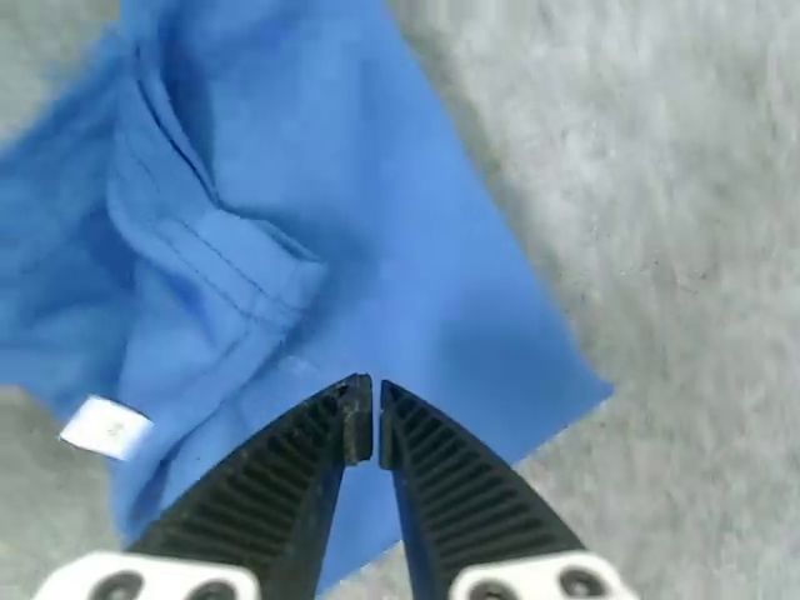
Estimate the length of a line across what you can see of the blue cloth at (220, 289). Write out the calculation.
Actual size ≈ 15.9 cm
Edge pixels: (38, 397), (461, 147)
Size in the image = √((461 − 38)² + (397 − 147)²) = 491 px
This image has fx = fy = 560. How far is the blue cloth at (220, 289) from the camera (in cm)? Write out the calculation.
Depth = focal length × actual size ÷ size in the image = 560 × 15.9 ÷ 491 = 18.1 cm
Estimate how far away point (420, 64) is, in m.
0.163
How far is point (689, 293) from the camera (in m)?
0.188
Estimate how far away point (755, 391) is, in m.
0.200
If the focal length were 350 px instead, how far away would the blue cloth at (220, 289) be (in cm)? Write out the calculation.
Depth = focal length × actual size ÷ size in the image = 350 × 15.9 ÷ 491 = 11.3 cm
